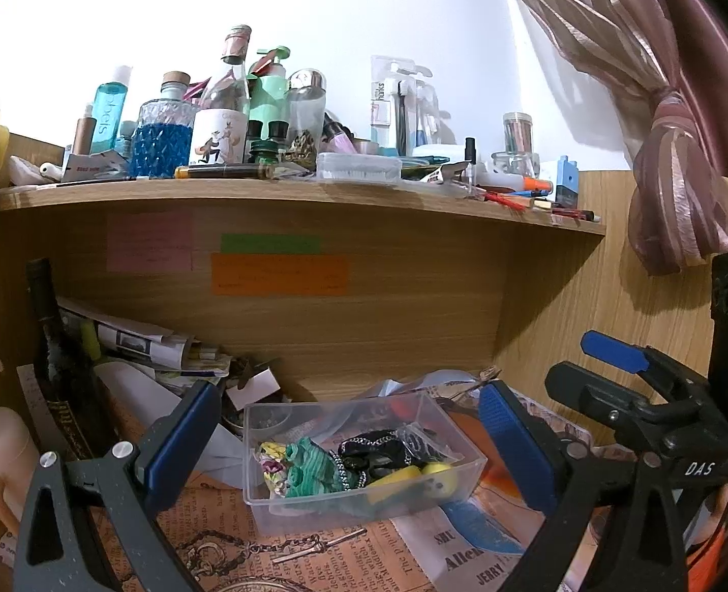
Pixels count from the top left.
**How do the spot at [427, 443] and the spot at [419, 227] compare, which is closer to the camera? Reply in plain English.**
Of the spot at [427, 443] and the spot at [419, 227], the one in front from the camera's view is the spot at [427, 443].

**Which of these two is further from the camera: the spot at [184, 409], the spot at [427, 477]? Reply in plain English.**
As for the spot at [184, 409] and the spot at [427, 477], the farther away is the spot at [427, 477].

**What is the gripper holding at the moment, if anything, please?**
The gripper doesn't appear to be holding anything.

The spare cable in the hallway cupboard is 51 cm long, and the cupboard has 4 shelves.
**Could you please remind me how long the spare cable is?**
51 cm

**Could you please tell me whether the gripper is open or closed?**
The gripper is open.

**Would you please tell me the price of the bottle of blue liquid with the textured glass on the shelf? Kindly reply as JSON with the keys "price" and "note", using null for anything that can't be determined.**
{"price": null, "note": "I can't tell the price from the photo."}

